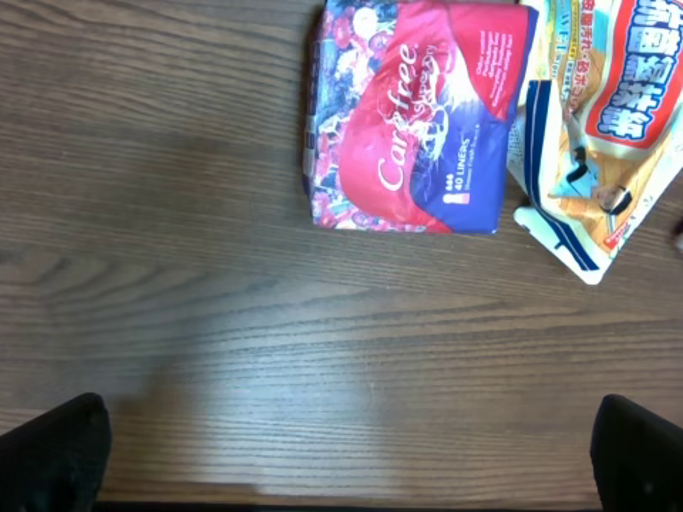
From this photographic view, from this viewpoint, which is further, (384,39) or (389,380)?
(389,380)

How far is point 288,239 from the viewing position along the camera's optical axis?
1.071ft

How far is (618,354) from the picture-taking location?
0.39m

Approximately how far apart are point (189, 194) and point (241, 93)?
0.244 feet

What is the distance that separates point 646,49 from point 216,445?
0.40 m

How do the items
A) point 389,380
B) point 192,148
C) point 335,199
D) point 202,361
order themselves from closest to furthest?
point 335,199 < point 192,148 < point 202,361 < point 389,380

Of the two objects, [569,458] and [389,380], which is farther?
[569,458]

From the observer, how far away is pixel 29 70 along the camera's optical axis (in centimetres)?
27.7

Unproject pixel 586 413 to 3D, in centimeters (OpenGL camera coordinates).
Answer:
(4.6, -3.0, -8.6)

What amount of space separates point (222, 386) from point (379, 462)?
150 millimetres

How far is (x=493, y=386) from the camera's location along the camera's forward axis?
0.38 m

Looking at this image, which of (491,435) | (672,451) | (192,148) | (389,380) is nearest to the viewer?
(672,451)

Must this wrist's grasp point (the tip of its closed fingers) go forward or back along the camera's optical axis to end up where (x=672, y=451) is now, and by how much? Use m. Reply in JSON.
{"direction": "back", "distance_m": 0.029}

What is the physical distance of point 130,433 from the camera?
1.164 ft

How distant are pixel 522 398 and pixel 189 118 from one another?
1.118ft

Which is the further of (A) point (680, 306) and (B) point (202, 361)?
(A) point (680, 306)

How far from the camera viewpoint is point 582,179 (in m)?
0.27

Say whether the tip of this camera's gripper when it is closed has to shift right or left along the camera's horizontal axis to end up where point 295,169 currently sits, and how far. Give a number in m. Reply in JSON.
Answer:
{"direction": "left", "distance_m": 0.031}

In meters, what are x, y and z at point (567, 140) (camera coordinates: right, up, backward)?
(0.128, 0.066, -0.261)

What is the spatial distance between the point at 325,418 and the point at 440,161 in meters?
0.23

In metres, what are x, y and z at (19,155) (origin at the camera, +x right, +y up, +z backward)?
(-0.203, 0.063, -0.290)

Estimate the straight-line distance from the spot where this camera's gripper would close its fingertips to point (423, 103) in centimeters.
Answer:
19.9

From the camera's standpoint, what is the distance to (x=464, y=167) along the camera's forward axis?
264mm

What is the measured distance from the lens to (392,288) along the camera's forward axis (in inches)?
13.65

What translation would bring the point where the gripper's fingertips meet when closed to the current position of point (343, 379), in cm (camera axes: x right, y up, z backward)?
(0.2, -6.3, -26.8)

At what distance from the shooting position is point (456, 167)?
0.26 m

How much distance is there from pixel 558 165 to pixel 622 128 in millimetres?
44
